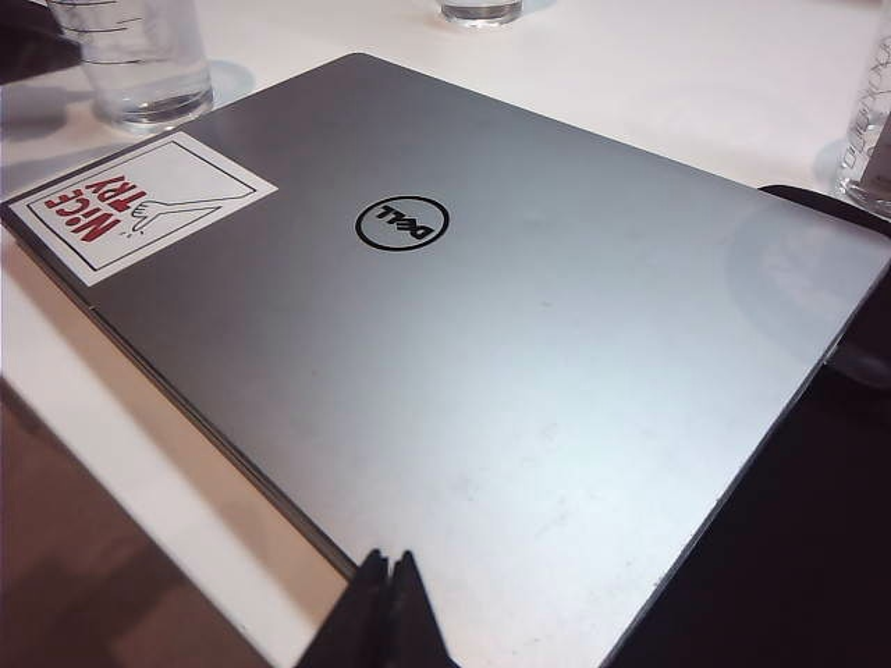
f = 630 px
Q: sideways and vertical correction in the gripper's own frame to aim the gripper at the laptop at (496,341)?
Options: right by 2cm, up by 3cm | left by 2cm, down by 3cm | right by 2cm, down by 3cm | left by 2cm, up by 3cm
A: right by 2cm, down by 3cm
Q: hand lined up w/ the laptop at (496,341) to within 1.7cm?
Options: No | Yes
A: No
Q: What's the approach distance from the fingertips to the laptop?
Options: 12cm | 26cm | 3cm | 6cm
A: 12cm
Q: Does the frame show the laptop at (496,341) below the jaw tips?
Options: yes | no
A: no
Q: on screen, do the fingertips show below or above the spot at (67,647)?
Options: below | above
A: above
